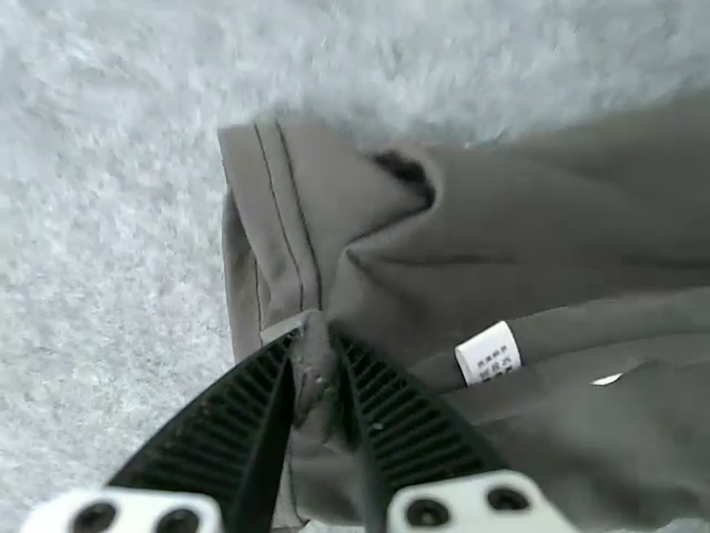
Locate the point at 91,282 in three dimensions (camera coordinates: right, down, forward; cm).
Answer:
(-9.4, 0.8, 18.9)

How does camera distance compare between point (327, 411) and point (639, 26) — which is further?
point (639, 26)

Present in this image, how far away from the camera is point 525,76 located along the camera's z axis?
16.3 centimetres

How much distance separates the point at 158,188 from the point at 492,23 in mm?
123

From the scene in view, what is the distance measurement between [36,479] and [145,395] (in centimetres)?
7.0

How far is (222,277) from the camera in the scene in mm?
186

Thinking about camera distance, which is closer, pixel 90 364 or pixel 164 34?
pixel 164 34

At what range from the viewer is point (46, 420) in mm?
209

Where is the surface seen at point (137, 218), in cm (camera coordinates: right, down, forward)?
(-7.4, -1.5, 18.0)

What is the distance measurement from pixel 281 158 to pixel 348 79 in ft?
0.116

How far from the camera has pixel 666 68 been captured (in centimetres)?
16.1

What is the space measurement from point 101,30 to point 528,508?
0.175 metres

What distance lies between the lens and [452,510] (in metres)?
0.072

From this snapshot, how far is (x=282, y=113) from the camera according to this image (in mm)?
168

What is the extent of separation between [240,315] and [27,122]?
0.319 ft

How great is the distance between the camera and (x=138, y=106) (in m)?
0.168

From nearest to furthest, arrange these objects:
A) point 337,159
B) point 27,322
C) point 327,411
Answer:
point 327,411 → point 337,159 → point 27,322

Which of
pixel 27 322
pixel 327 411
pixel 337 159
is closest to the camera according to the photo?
pixel 327 411

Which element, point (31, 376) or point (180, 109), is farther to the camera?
point (31, 376)

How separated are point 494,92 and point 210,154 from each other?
9.7cm

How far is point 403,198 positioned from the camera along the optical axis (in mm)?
151

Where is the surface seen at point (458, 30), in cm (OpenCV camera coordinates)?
(3.6, -7.2, 15.9)

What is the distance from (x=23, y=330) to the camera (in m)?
0.196
